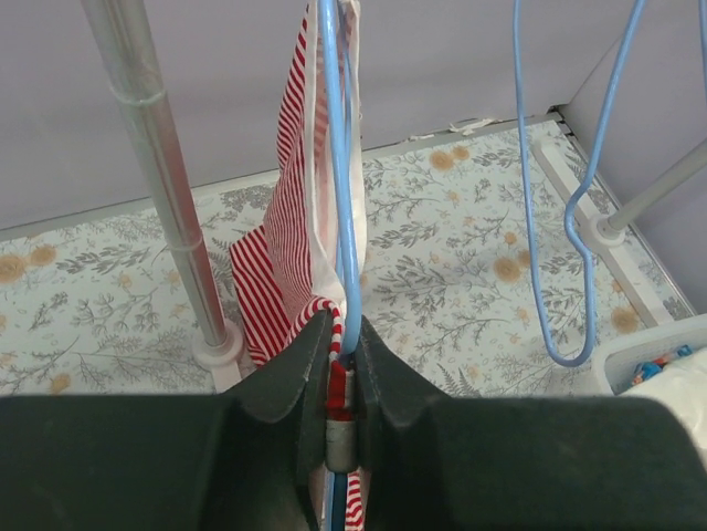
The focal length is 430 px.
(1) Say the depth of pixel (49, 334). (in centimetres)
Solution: 49.4
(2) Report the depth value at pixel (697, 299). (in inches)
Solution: 26.5
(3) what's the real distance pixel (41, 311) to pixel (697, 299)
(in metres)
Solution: 0.927
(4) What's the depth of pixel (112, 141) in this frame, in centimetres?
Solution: 50.3
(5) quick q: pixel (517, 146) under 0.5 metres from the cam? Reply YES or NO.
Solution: NO
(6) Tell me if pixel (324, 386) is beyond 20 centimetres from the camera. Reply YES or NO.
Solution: NO
